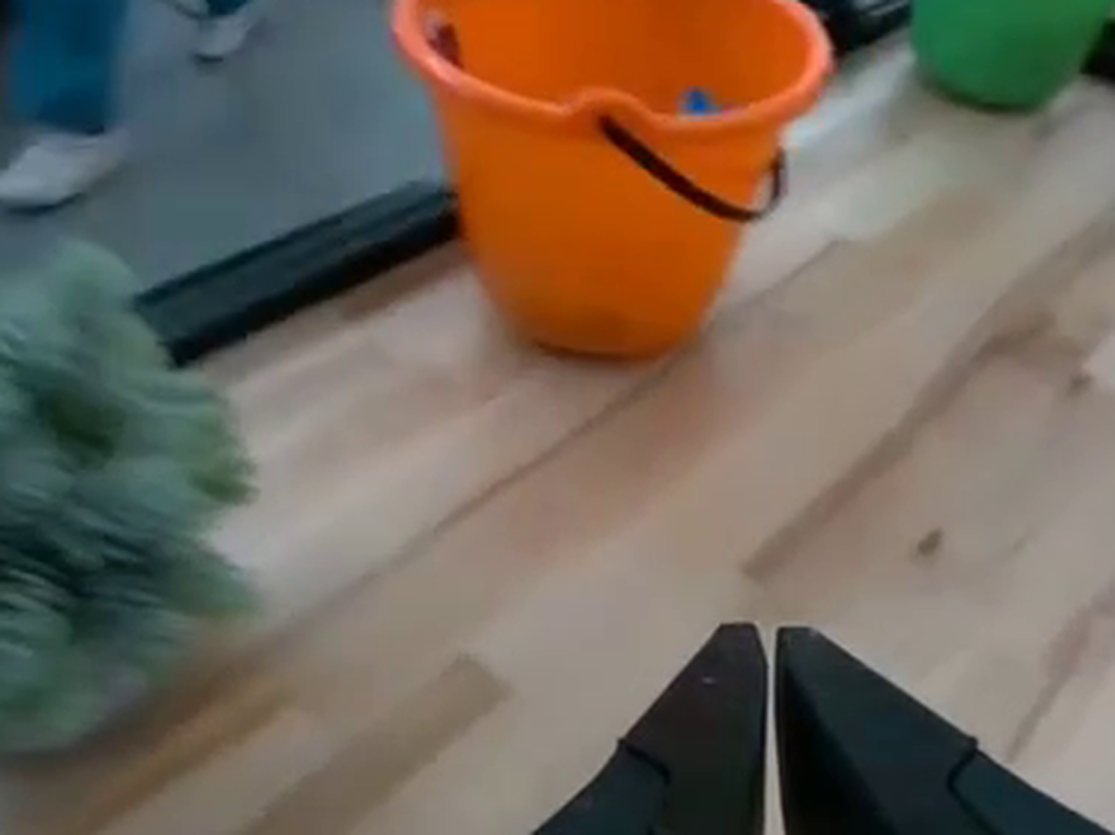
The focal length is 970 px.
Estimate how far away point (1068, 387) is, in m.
0.472
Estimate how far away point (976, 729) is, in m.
0.343
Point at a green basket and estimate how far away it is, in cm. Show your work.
Location: (1009, 10)
Edges: (914, 32), (1098, 32)
Apparent span = 1098 - 914 = 184 px
Actual span ~ 11.5 cm
Distance from the camera = focal length * actual span / apparent span = 970 * 11.5 / 184 = 60.6 cm
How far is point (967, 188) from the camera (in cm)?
58.3
